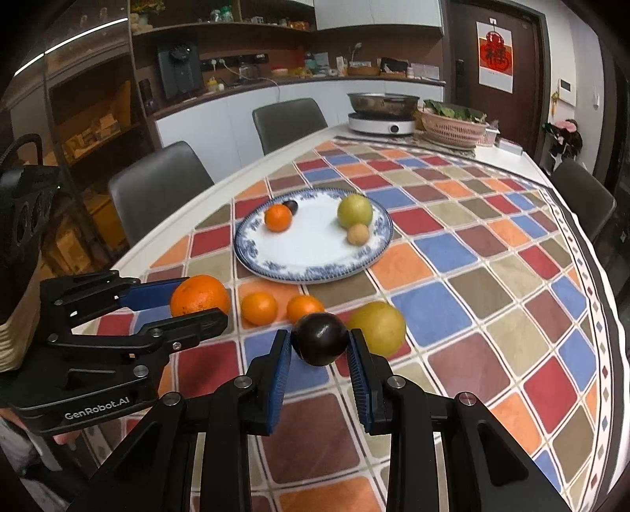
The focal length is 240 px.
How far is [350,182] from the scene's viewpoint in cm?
45.8

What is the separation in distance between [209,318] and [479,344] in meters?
0.234

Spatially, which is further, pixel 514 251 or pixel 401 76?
pixel 401 76

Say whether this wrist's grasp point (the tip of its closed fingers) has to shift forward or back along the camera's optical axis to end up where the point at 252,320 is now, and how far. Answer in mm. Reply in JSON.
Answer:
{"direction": "forward", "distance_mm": 98}

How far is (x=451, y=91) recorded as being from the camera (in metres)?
1.418

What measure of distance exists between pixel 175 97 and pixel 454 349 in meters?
1.609

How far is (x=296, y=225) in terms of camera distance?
355 millimetres

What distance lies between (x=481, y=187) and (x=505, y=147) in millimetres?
584

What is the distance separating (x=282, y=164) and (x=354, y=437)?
1.969 feet

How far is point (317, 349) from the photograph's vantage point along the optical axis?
106 mm

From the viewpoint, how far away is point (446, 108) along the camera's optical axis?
67.1cm

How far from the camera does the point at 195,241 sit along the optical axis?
363 millimetres

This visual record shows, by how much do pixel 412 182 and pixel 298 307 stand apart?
1.216ft

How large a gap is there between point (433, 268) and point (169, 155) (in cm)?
93.1

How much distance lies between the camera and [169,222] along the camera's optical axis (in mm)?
431

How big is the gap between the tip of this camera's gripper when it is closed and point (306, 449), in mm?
101

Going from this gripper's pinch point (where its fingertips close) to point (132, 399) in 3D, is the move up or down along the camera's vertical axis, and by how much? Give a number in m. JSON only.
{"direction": "down", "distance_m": 0.017}

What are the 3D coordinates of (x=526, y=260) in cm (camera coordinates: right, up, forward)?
(30.5, 1.6, 26.0)

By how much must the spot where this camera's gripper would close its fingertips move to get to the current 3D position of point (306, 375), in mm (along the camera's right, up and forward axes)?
(-11, -53, 67)

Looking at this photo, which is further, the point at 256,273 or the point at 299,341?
the point at 256,273

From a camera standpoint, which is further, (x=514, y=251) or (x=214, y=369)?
(x=514, y=251)

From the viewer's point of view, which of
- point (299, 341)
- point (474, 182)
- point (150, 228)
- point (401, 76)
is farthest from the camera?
point (401, 76)

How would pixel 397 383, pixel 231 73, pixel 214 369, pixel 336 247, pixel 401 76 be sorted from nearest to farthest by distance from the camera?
pixel 397 383, pixel 214 369, pixel 336 247, pixel 231 73, pixel 401 76

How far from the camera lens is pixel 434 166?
503mm

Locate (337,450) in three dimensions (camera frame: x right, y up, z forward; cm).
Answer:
(1.4, -13.5, 14.6)

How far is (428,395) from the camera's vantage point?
0.239ft

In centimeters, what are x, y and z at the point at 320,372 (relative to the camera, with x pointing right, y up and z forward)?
(0.1, -8.7, 19.7)
